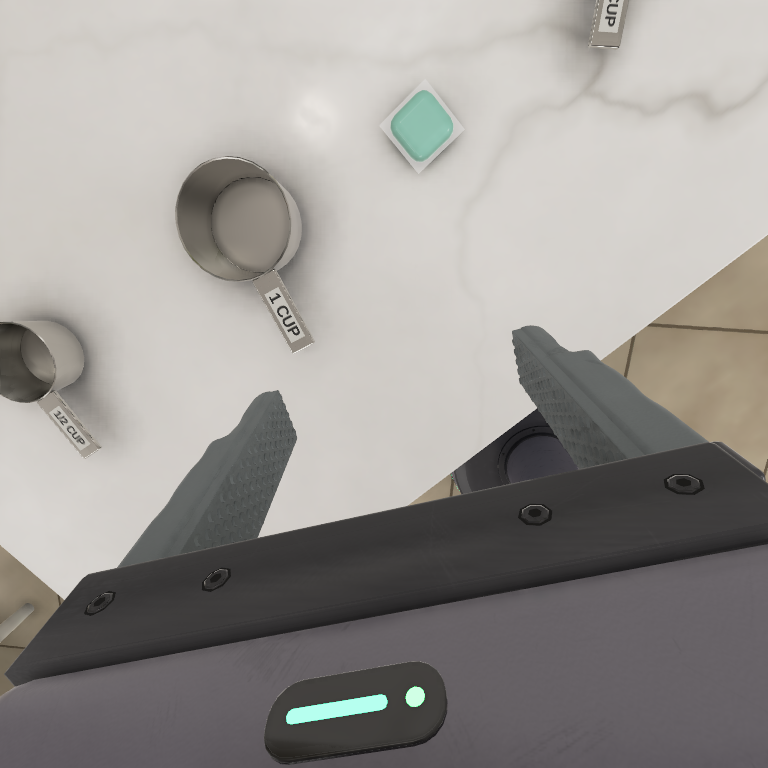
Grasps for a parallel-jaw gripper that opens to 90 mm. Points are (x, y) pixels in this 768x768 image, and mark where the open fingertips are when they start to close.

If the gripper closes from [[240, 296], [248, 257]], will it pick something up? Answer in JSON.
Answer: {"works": true}

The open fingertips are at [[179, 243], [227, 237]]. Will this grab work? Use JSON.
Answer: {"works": true}

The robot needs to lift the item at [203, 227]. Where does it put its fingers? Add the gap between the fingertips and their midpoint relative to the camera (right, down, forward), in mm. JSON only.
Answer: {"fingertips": [[244, 291], [308, 195]], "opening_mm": 90, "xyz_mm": [-84, -108, 349]}

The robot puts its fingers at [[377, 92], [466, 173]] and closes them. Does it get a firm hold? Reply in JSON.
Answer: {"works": true}

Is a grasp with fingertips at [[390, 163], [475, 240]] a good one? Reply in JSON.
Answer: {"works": false, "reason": "slips"}

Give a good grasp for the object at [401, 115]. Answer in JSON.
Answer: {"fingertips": [[387, 163], [457, 96]]}

